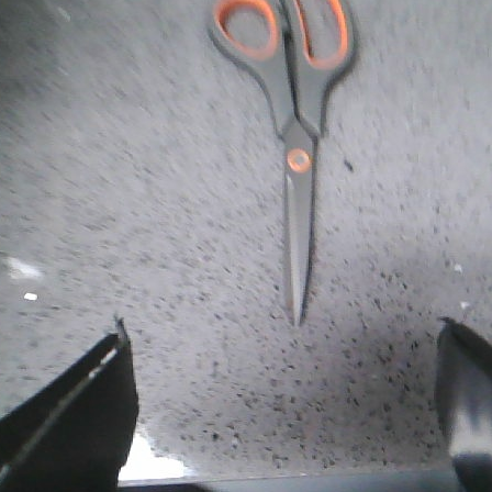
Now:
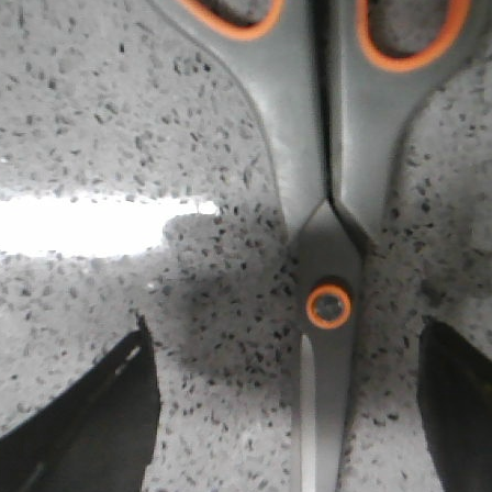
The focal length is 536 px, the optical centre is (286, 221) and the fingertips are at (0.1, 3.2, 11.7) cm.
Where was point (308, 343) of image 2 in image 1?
[289, 179]
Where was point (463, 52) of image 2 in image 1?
[347, 60]
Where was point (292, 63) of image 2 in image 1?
[279, 64]
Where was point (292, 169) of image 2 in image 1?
[279, 102]
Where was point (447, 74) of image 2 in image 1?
[342, 69]
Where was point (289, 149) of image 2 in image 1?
[277, 94]
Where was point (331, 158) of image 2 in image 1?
[296, 100]
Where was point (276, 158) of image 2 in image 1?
[272, 100]
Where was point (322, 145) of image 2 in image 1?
[292, 94]
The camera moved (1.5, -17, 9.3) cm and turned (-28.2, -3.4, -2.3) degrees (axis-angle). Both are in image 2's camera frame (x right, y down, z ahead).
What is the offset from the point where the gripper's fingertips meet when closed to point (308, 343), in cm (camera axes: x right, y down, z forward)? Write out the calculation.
In image 1: (289, 179)
Lens distortion: small
Without the rotation = (289, 179) rotated by (28.2, 3.4, 2.3) degrees = (333, -122)
Disparity in y = -122 − 343 = -465 px
Pixels from centre = -122 − 221 = -343 px
Depth = (focal length × move down − pixels from centre × move ahead) ÷ disparity = (536 × (-17) − (-343) × 9.3) ÷ (-465) = (-9112 − (-3189.9)) ÷ (-465) = -5922.1 ÷ (-465) = 12.7 cm
Right of the camera = (x − centre x) × depth ÷ focal length = (308 − 286) × 12.7 ÷ 536 = 0.5 cm
Down from the camera = (y − centre y) × depth ÷ focal length = (343 − 221) × 12.7 ÷ 536 = 2.9 cm
From the fingertips = (right, down, depth) − fingertips = (0.5, 2.9, 12.7) − (0.1, 3.2, 11.7) = (0.4, -0.3, 1.0) cm
Would the fingertips close on that exact spot? maybe
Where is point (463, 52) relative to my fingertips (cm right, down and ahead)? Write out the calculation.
In image 1: (347, 60)
Lens distortion: small
Without the rotation = (347, 60) rotated by (28.2, 3.4, 2.3) degrees = (423, -313)
Disparity in y = -313 − 52 = -365 px
Pixels from centre = -313 − 221 = -534 px
Depth = (focal length × move down − pixels from centre × move ahead) ÷ disparity = (536 × (-17) − (-534) × 9.3) ÷ (-365) = (-9112 − (-4966.2)) ÷ (-365) = -4145.8 ÷ (-365) = 11.4 cm
Right of the camera = (x − centre x) × depth ÷ focal length = (463 − 286) × 11.4 ÷ 536 = 3.8 cm
Down from the camera = (y − centre y) × depth ÷ focal length = (52 − 221) × 11.4 ÷ 536 = -3.6 cm
From the fingertips = (right, down, depth) − fingertips = (3.8, -3.6, 11.4) − (0.1, 3.2, 11.7) = (3.7, -6.8, -0.3) cm
Would the fingertips close on that exact spot? no
